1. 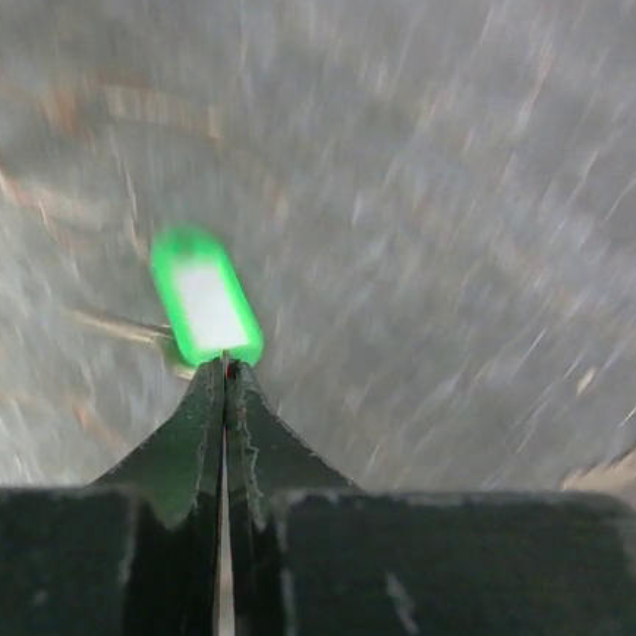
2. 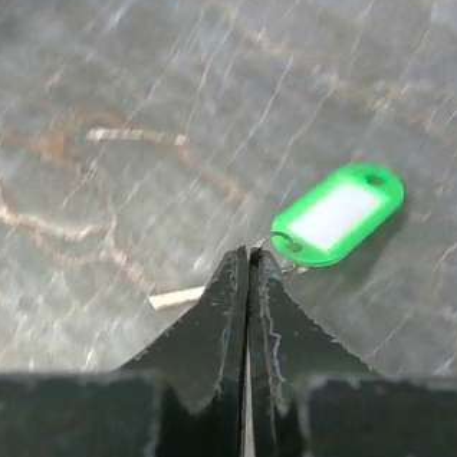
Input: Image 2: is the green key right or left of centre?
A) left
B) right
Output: B
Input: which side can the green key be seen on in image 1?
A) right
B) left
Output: B
